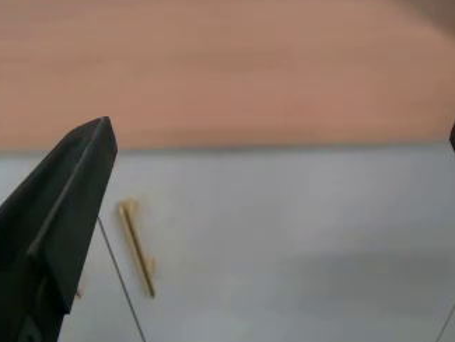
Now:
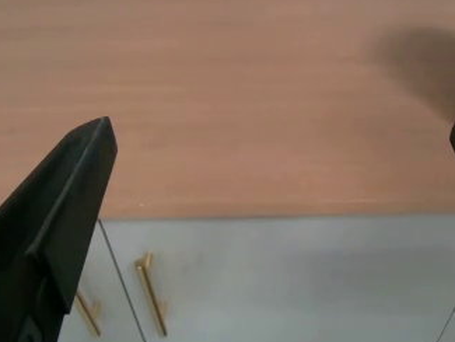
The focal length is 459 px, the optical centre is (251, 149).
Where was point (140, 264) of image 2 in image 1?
[123, 206]
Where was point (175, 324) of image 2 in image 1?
[162, 284]
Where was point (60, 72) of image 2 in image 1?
[40, 10]
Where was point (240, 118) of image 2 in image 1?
[236, 49]
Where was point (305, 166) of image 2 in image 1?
[310, 92]
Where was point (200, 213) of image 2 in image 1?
[190, 140]
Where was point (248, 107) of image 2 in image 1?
[245, 39]
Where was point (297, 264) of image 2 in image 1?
[301, 211]
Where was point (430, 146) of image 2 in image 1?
[450, 73]
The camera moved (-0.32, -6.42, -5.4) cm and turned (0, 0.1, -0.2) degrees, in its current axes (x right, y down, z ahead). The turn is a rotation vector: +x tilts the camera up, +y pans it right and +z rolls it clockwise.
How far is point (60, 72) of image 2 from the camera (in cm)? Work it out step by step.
Match in image 1: (40, 10)
Lens distortion: small
With the camera's turn undone = (40, 10) rotated by (0, -0.1, 0.2) degrees = (40, 9)
Disparity in y = 9 - 72 = -63 px
Pixels from centre = 9 - 149 = -140 px
Depth = (focal length × move down - pixels from centre × move ahead) / disparity = (459 × (-6.42) - (-140) × (-5.4)) / (-63) = (-2946.78 - 756) / (-63) = -3702.78 / (-63) = 58.8 cm
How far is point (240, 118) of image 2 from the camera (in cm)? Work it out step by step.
Match in image 1: (236, 49)
Lens distortion: small
With the camera's turn undone = (236, 49) rotated by (0, -0.1, 0.2) degrees = (236, 49)
Disparity in y = 49 - 118 = -69 px
Pixels from centre = 49 - 149 = -100 px
Depth = (focal length × move down - pixels from centre × move ahead) / disparity = (459 × (-6.42) - (-100) × (-5.4)) / (-69) = (-2946.78 - 540) / (-69) = -3486.78 / (-69) = 50.5 cm
